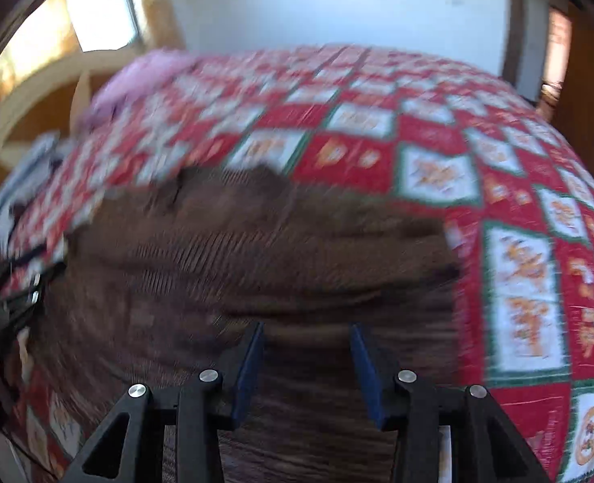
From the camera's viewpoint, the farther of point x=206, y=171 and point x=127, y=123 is point x=127, y=123.
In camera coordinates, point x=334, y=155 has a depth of 24.6 centimetres.
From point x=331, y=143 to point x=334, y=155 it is 2.5 centimetres.
